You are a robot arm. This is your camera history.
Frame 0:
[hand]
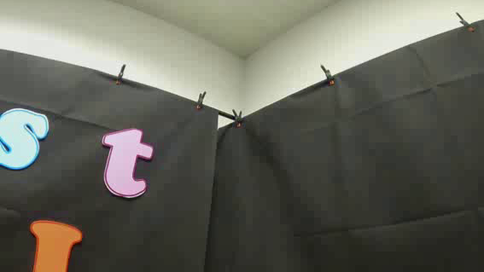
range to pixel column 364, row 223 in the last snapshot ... 629 mm
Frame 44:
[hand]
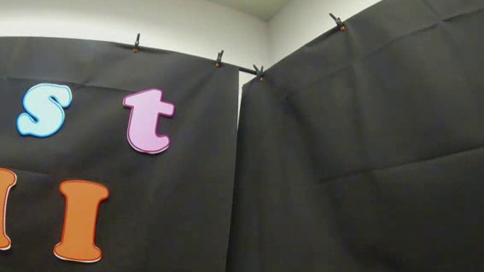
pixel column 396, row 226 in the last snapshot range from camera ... 510 mm
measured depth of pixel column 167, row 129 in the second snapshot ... 976 mm
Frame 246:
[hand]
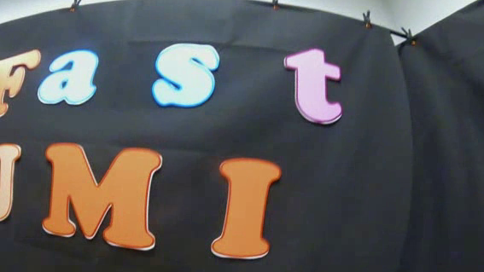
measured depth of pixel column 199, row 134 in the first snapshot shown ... 1125 mm
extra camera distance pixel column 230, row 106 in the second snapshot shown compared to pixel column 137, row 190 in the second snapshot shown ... 281 mm
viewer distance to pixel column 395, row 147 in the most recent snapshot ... 722 mm
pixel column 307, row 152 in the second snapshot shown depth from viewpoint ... 843 mm
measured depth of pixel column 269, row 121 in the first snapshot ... 1102 mm
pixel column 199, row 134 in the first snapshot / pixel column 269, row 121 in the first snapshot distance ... 298 mm
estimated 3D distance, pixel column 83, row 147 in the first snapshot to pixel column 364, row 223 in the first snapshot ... 893 mm
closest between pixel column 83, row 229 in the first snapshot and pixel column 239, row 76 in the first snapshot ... Pixel column 83, row 229 in the first snapshot
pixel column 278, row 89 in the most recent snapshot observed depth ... 722 mm
